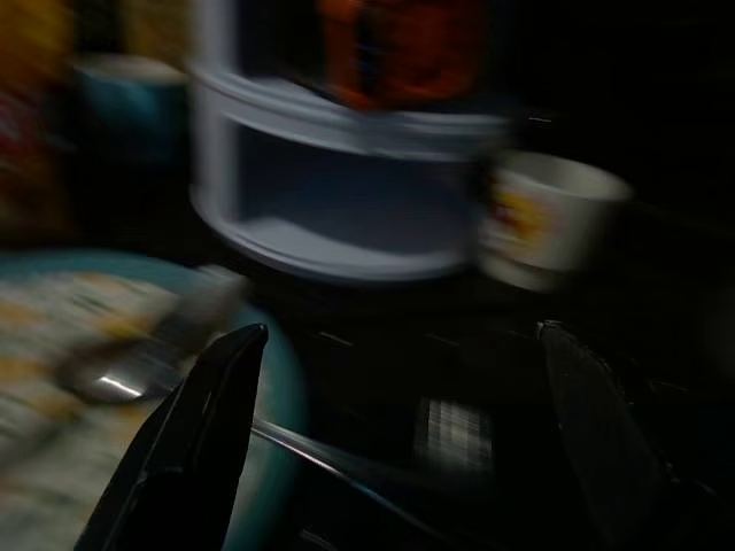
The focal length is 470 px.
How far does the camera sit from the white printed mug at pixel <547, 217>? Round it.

13 in

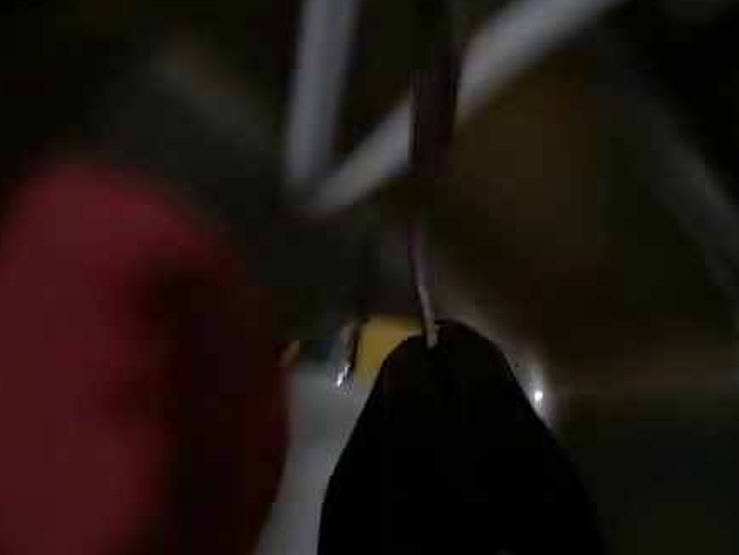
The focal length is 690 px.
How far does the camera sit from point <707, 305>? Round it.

18 in

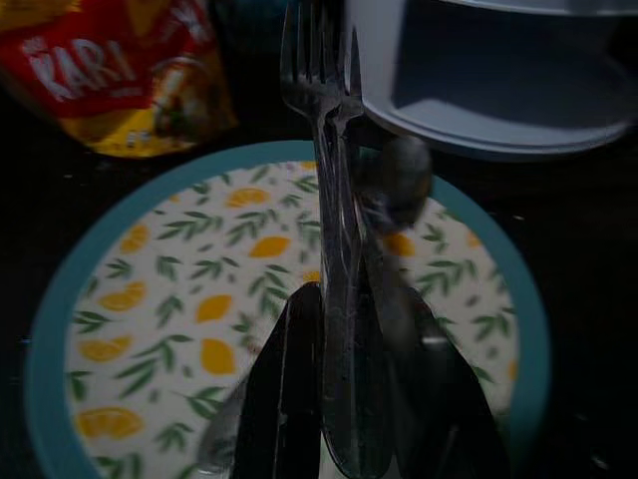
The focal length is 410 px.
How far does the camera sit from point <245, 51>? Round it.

14 in

